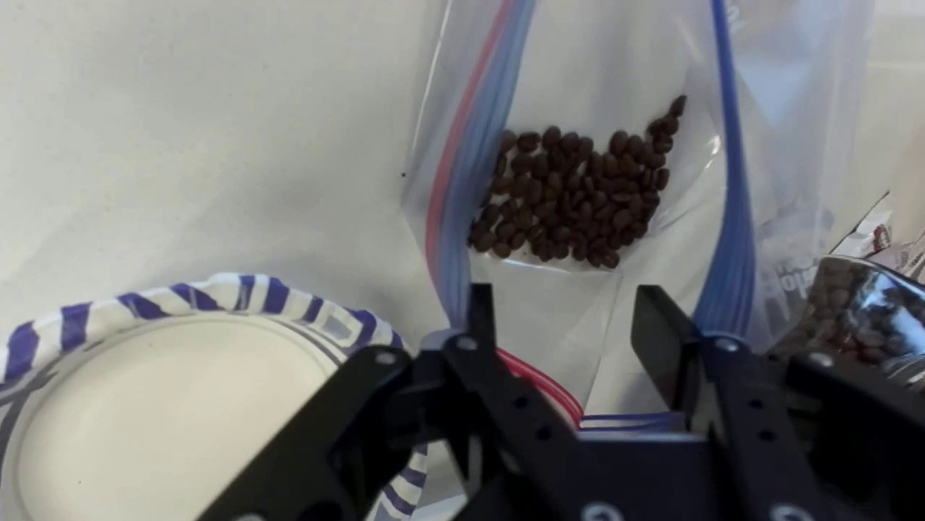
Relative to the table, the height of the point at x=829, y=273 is 56 millimeters.
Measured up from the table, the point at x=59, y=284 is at 0 millimeters.
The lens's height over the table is 174 millimeters.
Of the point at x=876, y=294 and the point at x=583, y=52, the point at x=583, y=52 is lower.
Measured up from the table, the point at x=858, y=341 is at 84 millimeters.
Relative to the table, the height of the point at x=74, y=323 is 38 millimeters.
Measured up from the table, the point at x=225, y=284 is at 37 millimeters.
